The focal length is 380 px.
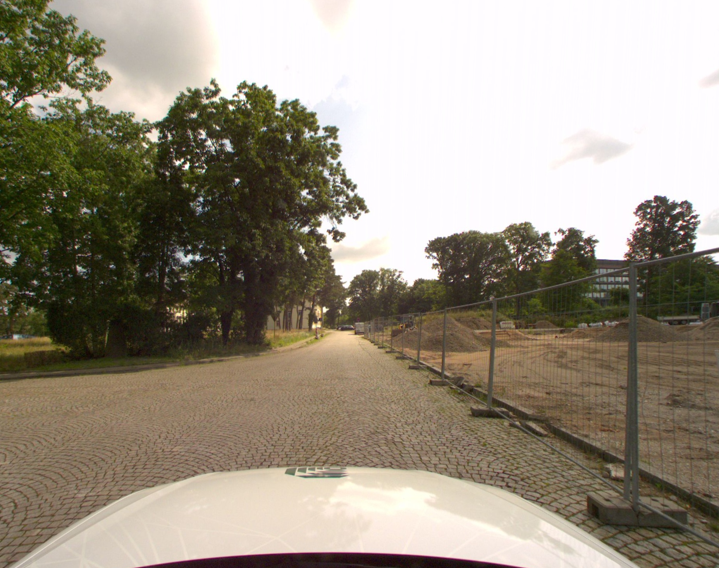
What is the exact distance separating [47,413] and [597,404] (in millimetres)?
11260

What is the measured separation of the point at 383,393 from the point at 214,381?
5.34 meters

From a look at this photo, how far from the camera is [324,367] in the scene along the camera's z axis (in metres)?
13.7

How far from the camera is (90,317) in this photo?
18.8m

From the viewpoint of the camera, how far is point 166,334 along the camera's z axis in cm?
2124

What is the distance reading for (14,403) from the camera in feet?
25.0

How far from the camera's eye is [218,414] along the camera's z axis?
6.39 m

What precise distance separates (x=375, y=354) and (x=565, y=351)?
1077 centimetres

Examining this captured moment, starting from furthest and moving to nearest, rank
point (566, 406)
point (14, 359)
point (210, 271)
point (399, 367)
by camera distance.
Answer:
point (210, 271), point (14, 359), point (399, 367), point (566, 406)

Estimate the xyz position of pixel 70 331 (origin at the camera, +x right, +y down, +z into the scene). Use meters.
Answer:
(-15.49, 2.43, 18.07)

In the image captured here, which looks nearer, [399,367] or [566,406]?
[566,406]

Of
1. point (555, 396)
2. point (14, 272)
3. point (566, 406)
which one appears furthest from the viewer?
point (14, 272)

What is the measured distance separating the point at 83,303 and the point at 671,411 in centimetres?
2385

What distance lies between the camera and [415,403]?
7.58 m

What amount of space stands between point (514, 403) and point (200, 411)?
649 centimetres

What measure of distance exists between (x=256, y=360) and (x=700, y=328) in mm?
34203

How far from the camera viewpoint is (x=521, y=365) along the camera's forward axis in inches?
627

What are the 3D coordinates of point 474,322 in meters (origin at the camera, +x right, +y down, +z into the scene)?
(17.24, 6.14, 60.87)

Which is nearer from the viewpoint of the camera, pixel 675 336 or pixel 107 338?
pixel 107 338

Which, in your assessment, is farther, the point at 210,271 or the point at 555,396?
the point at 210,271

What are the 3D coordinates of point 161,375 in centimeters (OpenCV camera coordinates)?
(-743, 332, 1290)

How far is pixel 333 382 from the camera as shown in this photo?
33.2ft

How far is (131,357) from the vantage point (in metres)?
21.0
